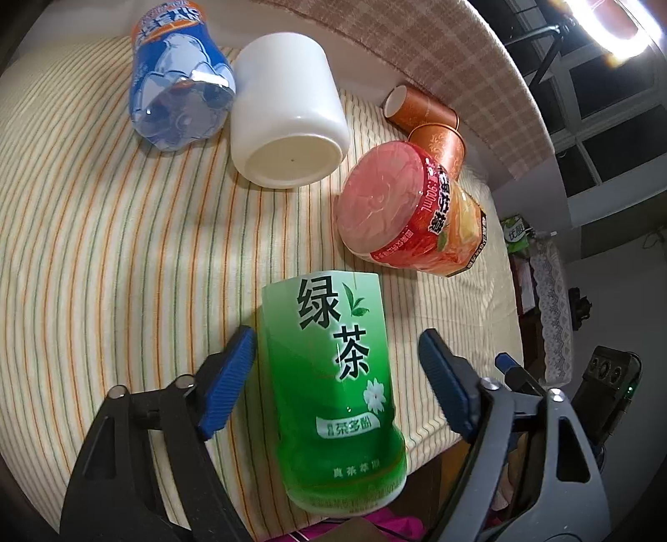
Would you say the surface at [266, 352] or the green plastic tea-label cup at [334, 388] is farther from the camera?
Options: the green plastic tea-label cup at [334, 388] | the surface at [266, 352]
the surface at [266, 352]
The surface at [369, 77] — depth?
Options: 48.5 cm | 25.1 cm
25.1 cm
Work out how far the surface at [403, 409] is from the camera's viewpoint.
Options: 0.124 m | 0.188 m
0.188 m
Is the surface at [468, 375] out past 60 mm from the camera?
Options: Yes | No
Yes
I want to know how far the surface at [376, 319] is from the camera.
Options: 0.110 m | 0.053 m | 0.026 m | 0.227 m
0.110 m
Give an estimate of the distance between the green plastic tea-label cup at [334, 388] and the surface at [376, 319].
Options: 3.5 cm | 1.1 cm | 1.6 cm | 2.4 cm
3.5 cm
